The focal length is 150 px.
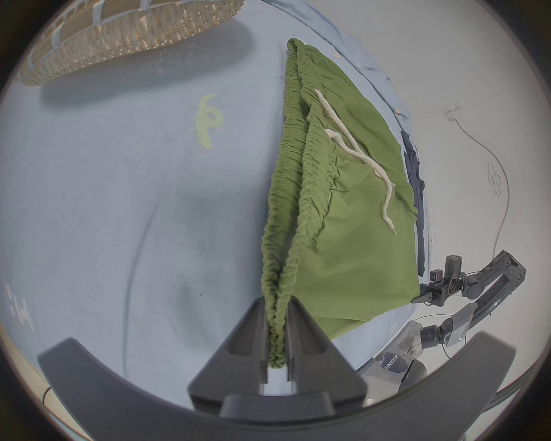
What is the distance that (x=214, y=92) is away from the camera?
95 mm

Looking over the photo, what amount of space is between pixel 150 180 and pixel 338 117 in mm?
191

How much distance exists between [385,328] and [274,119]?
42.9cm

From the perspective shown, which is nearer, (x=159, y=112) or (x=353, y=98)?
(x=159, y=112)

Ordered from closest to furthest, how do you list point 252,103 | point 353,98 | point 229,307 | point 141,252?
1. point 141,252
2. point 229,307
3. point 252,103
4. point 353,98

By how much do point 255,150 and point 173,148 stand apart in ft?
0.196

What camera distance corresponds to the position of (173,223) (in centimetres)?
7.7

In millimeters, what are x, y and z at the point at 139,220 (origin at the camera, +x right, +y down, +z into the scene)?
(-78, 0, 67)

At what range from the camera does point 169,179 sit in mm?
78

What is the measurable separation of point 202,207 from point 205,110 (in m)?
0.077

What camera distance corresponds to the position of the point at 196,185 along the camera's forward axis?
0.283ft

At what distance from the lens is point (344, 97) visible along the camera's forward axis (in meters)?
0.144

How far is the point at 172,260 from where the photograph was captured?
7.5 cm

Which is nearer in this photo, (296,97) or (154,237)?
(154,237)

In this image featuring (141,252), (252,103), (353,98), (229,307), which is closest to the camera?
(141,252)

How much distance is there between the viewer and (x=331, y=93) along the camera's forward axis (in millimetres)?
136

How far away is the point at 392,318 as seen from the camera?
0.254 metres

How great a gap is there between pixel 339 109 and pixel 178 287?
0.227 meters

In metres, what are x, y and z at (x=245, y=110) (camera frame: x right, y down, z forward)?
(-0.026, -0.094, 0.109)

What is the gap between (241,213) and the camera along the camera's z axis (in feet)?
0.329

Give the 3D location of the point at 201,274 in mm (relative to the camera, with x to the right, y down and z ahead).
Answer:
(-45, 33, 82)

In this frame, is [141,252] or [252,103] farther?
[252,103]

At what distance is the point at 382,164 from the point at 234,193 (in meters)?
0.238
